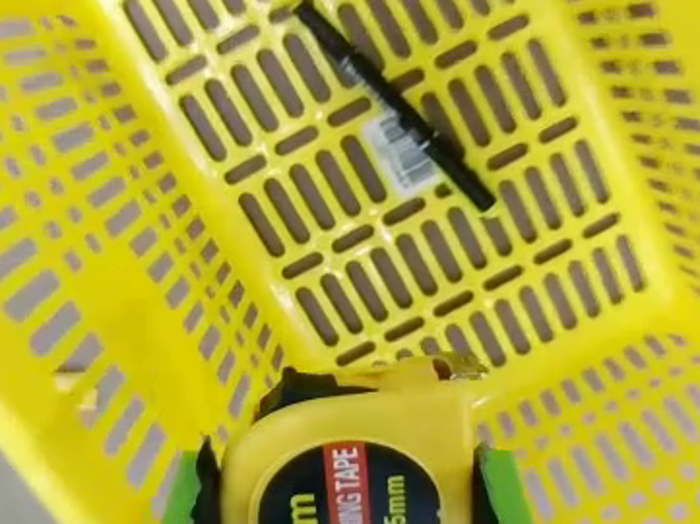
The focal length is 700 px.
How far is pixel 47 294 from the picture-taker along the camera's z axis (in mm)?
192

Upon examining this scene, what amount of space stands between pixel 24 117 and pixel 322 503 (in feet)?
0.537

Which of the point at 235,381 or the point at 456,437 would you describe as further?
the point at 235,381

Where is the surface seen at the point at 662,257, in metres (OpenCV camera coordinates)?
(0.158, -0.003, 0.333)

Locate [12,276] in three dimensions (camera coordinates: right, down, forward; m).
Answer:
(-0.094, 0.004, 0.180)

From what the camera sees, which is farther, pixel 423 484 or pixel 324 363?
pixel 324 363

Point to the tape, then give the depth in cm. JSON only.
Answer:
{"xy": [342, 507], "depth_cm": 13.7}

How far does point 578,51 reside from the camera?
303 millimetres

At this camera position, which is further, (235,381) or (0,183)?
(235,381)

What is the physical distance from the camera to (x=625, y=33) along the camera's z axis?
0.847 ft

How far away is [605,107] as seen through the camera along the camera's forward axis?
311 millimetres

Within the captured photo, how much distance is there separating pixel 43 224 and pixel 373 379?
12.1 cm

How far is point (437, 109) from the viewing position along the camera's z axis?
31.6cm

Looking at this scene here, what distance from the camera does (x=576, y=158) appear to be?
0.324 metres

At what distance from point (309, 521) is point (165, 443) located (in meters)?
0.090

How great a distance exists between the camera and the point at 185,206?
30.6 cm

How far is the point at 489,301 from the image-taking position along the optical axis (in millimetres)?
343

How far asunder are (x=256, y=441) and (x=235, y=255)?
200mm
